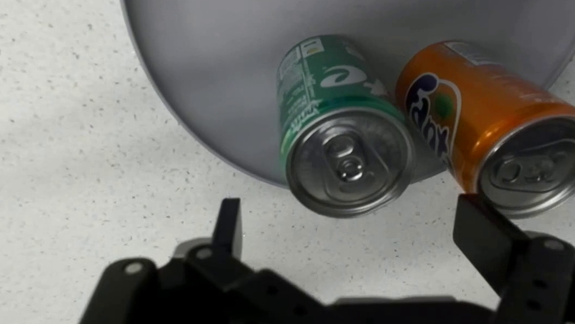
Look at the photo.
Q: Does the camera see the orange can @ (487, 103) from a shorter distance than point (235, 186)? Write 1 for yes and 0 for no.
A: 1
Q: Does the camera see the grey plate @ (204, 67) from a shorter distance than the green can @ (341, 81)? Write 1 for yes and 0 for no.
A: 0
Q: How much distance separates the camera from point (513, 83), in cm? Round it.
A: About 19 cm
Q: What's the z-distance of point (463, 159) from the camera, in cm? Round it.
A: About 18 cm
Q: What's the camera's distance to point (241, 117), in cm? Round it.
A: About 26 cm
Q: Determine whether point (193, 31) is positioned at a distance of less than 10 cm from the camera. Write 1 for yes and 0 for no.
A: 0
